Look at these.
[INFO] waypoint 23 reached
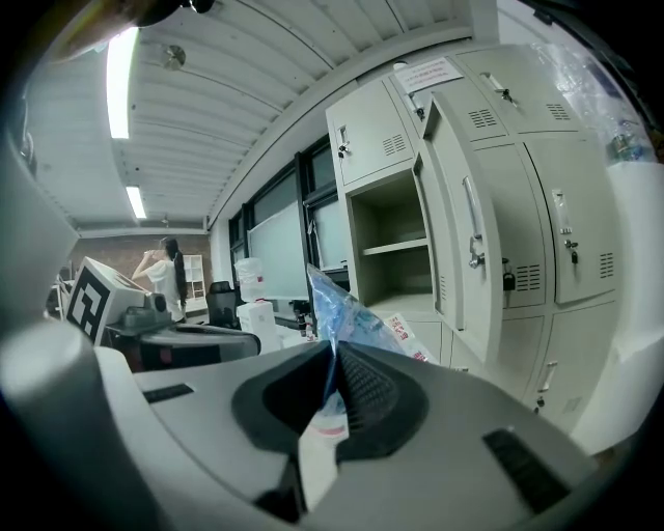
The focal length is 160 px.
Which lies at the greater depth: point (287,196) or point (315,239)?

point (287,196)

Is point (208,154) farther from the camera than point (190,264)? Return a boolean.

false

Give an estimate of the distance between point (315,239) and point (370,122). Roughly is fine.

130 cm

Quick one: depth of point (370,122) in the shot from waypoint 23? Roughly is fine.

45 cm

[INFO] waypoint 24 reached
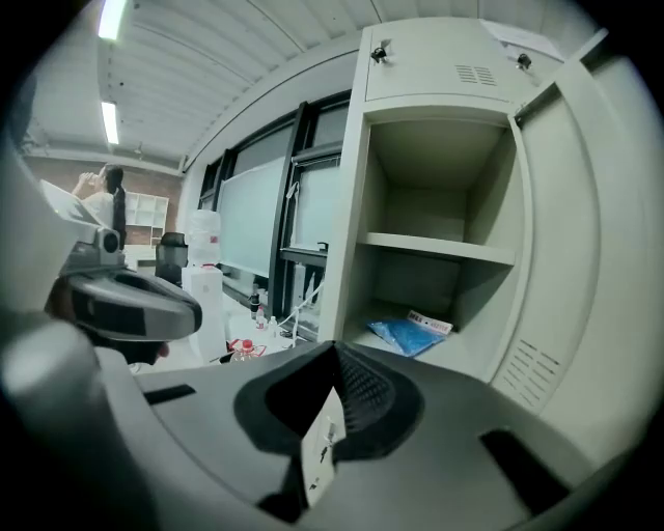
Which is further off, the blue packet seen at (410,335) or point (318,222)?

point (318,222)

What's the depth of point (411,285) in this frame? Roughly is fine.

56 cm

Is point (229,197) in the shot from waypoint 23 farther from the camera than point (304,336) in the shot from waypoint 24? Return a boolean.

true

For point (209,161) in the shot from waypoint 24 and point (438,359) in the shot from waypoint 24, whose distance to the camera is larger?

point (209,161) in the shot from waypoint 24

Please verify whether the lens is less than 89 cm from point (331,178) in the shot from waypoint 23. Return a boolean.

false

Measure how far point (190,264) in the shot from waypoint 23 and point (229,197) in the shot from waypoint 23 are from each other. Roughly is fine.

230 cm

